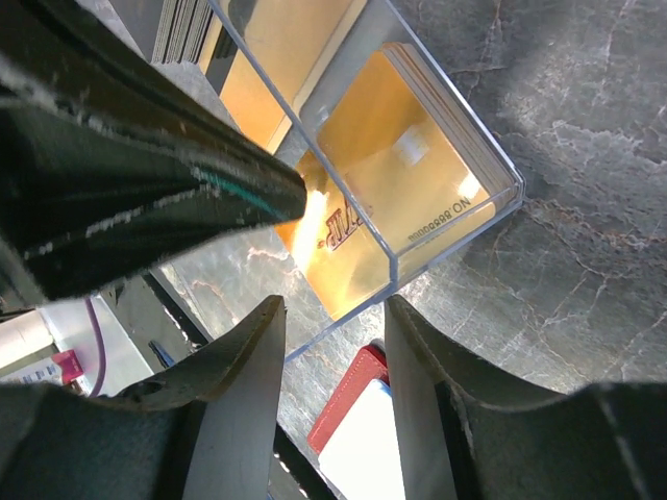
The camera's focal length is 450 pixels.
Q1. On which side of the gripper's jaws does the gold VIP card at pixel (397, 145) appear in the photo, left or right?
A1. right

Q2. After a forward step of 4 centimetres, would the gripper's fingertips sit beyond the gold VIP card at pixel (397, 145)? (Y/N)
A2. Y

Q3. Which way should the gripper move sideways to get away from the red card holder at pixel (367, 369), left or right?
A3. left

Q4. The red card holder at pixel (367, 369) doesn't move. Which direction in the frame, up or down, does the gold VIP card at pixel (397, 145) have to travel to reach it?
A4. down

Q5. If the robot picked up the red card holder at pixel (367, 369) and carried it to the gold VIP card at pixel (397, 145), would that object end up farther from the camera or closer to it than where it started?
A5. closer

